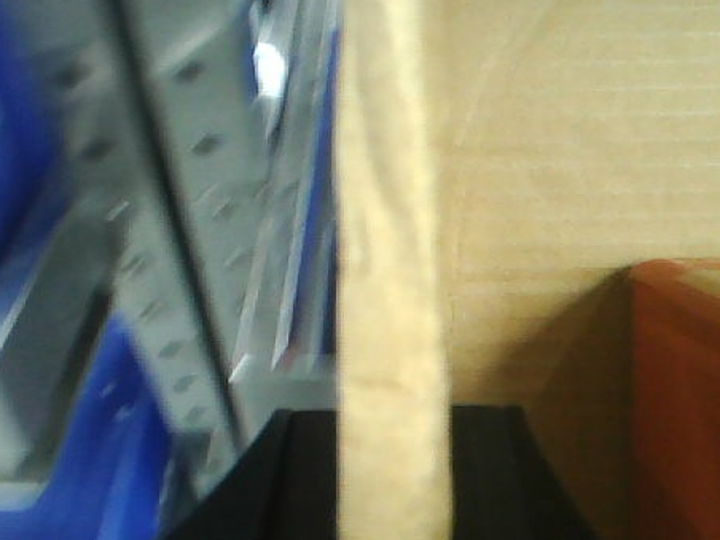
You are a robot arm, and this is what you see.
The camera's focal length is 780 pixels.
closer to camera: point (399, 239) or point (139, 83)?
point (399, 239)
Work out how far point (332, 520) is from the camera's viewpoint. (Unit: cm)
9.0 cm
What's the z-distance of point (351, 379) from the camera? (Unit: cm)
7.9 cm
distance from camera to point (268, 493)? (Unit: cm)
9.1 cm
